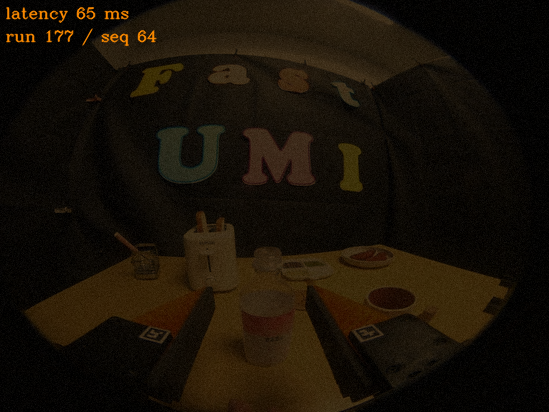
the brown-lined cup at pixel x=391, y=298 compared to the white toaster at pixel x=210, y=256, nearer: the brown-lined cup
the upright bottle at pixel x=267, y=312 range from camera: 14.9cm
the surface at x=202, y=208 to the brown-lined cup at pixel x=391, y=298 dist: 70.9cm
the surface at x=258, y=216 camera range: 78.9cm
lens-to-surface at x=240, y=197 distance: 76.8cm
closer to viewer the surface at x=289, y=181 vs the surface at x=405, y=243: the surface at x=289, y=181
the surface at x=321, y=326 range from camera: 9.4cm
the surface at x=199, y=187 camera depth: 71.6cm
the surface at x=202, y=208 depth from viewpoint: 71.7cm
